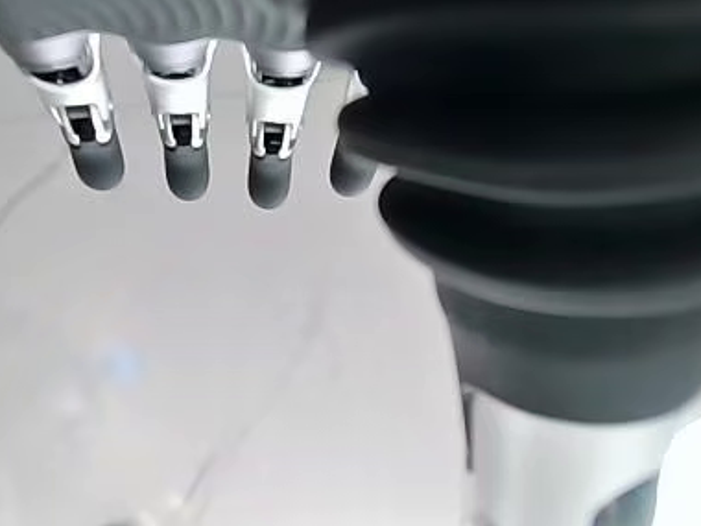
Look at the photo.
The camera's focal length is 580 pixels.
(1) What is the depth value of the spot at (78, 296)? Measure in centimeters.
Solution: 68.0
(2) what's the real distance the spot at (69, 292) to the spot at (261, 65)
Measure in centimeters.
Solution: 64.5
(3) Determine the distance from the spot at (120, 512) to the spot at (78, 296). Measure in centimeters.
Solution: 28.3
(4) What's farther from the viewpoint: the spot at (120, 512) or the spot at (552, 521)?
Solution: spot at (120, 512)
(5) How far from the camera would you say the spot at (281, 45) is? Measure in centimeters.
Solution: 8.7
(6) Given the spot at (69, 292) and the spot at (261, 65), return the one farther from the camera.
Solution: spot at (69, 292)
